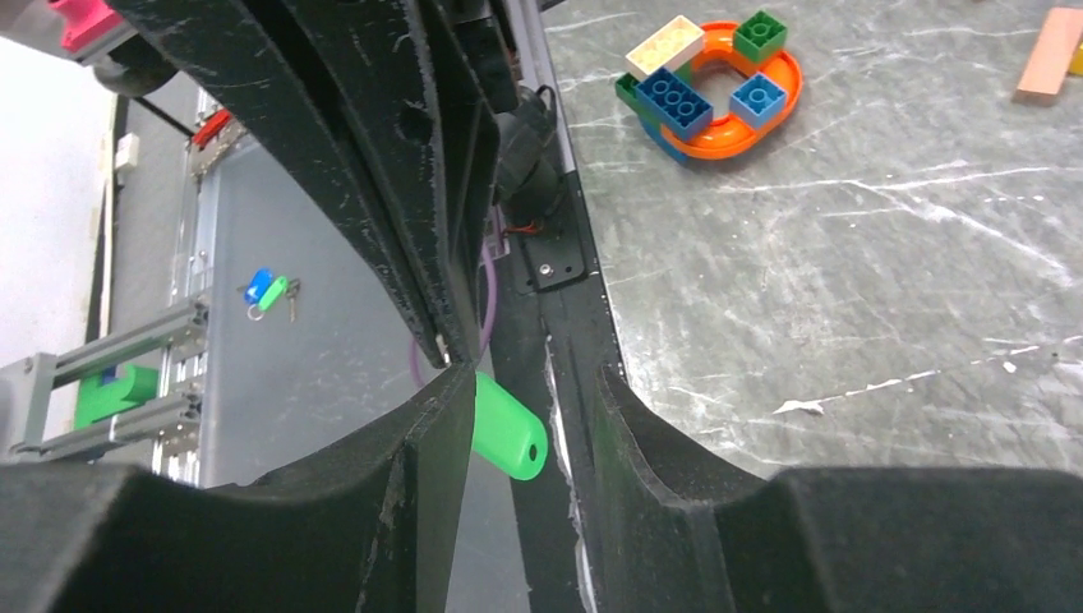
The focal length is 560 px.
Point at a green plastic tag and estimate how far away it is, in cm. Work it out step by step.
Position in the image: (516, 422)
Edge pixels: (481, 454), (522, 405)
Apparent size = √((522 - 481)² + (454 - 405)²) = 64 px
True size ≈ 2.1 cm
Depth = focal length · true size / apparent size = 560 · 2.1 / 64 = 18.4 cm
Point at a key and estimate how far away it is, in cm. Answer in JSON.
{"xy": [295, 284], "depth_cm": 65.3}
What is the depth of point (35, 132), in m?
2.216
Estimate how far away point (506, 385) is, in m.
0.504
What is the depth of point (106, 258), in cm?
225.8
